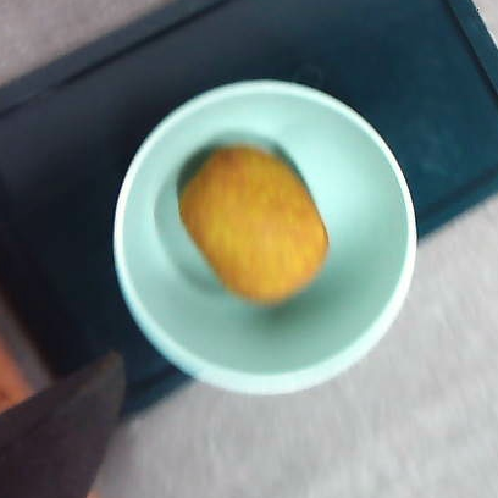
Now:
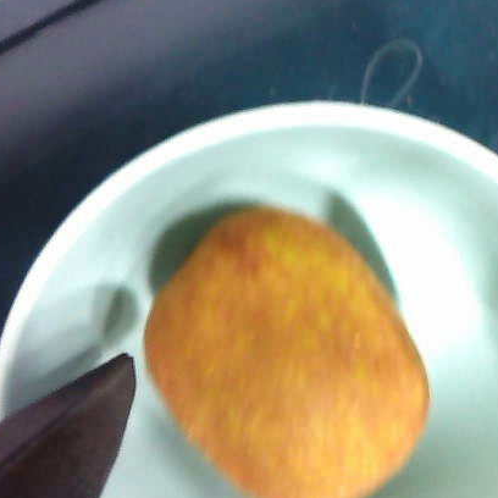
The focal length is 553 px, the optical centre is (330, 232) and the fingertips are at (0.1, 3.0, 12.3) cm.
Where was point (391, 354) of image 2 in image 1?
[306, 212]
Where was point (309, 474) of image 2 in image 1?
[266, 266]
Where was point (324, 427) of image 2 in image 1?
[273, 244]
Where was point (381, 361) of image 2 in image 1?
[301, 213]
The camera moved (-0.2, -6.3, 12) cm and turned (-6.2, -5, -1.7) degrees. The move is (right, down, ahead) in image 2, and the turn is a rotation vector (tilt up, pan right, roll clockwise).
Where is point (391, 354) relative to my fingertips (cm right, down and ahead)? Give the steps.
Same point in image 1: (306, 212)
Lens distortion: small
With the camera's turn undone = (306, 212) rotated by (6.2, 5, 1.7) degrees = (356, 152)
Shift in y = 152 − 354 = -202 px
Pixels from centre = 152 − 232 = -80 px
Depth = (focal length × move down − pixels from centre × move ahead) / shift = (553 × (-6.3) − (-80) × 12) / (-202) = (-3483.9 − (-960)) / (-202) = -2523.9 / (-202) = 12.5 cm
Right of the camera = (x − centre x) × depth / focal length = (391 − 330) × 12.5 / 553 = 1.4 cm
Down from the camera = (y − centre y) × depth / focal length = (354 − 232) × 12.5 / 553 = 2.8 cm
Offset = (right, down, depth) − fingertips = (1.4, 2.8, 12.5) − (0.1, 3.0, 12.3) = (1.3, -0.2, 0.2) cm
Between the fingers? yes
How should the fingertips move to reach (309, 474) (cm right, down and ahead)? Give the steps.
Same point in image 1: (266, 266)
Lens distortion: small
With the camera's turn undone = (266, 266) rotated by (6.2, 5, 1.7) degrees = (315, 205)
Shift in y = 205 − 474 = -269 px
Pixels from centre = 205 − 232 = -27 px
Depth = (focal length × move down − pixels from centre × move ahead) / shift = (553 × (-6.3) − (-27) × 12) / (-269) = (-3483.9 − (-324)) / (-269) = -3159.9 / (-269) = 11.7 cm
Right of the camera = (x − centre x) × depth / focal length = (309 − 330) × 11.7 / 553 = -0.4 cm
Down from the camera = (y − centre y) × depth / focal length = (474 − 232) × 11.7 / 553 = 5.1 cm
Offset = (right, down, depth) − fingertips = (-0.4, 5.1, 11.7) − (0.1, 3.0, 12.3) = (-0.5, 2.1, -0.6) cm
Between the fingers? maybe
